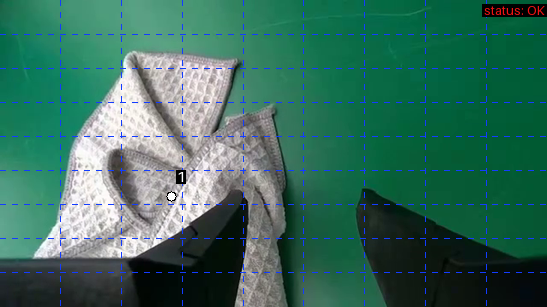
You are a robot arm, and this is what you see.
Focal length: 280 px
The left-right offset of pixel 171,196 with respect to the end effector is 7.0 centimeters to the left.
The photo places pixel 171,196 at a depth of 15.7 centimeters.
